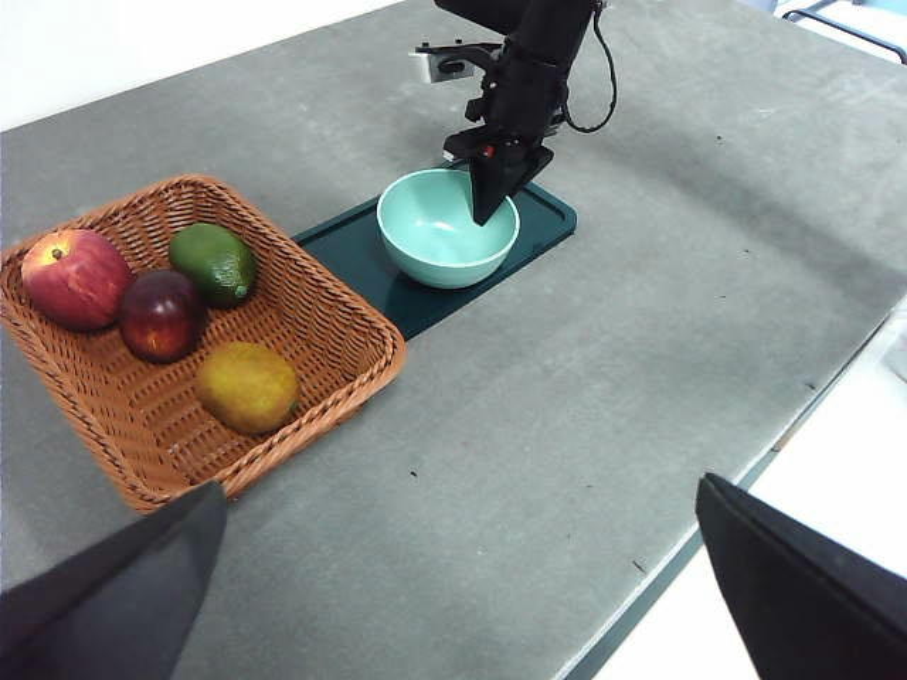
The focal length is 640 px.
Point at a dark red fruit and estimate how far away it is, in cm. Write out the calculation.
Pixel: (160, 313)
Edges: (162, 269), (162, 363)
Apparent size = 363 - 269 = 94 px
Real size ≈ 6.9 cm
Depth = focal length · real size / apparent size = 640 · 6.9 / 94 = 47.0 cm
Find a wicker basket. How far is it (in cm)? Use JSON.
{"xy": [333, 319], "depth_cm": 47.9}
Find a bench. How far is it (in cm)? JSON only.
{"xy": [595, 369], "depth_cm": 51.0}
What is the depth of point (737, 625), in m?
0.108
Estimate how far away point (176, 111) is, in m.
0.748
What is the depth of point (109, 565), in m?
0.090
